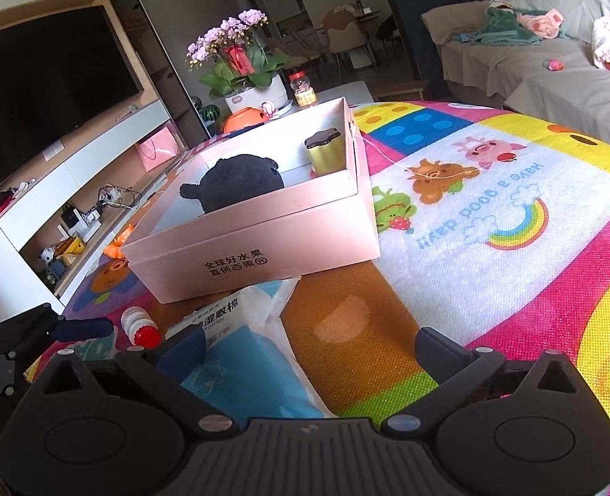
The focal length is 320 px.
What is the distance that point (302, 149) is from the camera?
0.36 meters

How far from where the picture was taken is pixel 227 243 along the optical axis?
8.37 inches

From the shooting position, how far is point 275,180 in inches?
10.80

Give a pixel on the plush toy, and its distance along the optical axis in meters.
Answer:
(237,177), 0.264 meters

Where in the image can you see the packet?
(241, 349)

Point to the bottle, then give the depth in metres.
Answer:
(140, 326), 0.215 metres

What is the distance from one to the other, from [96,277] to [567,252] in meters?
0.51

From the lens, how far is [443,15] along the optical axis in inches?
53.61

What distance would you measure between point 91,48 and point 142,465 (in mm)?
2684

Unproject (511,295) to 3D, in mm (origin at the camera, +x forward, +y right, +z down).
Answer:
(144, 111, 25)

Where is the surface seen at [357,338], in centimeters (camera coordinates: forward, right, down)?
(16.9, 2.9, 4.9)

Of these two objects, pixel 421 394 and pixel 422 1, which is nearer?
pixel 421 394

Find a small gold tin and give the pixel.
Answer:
(325,149)

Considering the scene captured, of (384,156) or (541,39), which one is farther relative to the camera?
(541,39)

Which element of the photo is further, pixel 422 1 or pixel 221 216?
pixel 422 1

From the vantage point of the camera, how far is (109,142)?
177.2 cm

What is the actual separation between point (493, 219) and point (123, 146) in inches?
90.12

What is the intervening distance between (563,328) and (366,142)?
29.7cm

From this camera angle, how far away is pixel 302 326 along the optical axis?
191 millimetres

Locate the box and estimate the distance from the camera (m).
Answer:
[254, 238], 0.208 m

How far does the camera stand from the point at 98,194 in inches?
75.48

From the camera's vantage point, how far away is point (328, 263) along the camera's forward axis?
0.707 ft
